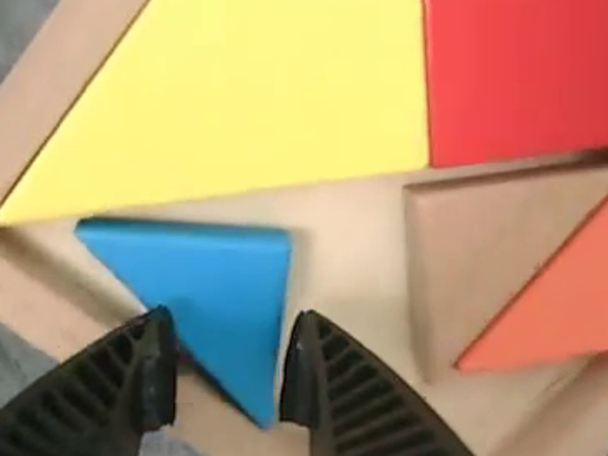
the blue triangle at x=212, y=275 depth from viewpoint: 120 mm
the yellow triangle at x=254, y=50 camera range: 111 mm
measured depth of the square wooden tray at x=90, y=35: 107 mm
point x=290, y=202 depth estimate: 126 mm
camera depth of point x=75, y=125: 110 mm
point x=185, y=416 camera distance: 127 mm
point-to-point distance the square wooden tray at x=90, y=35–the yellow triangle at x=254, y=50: 24 mm
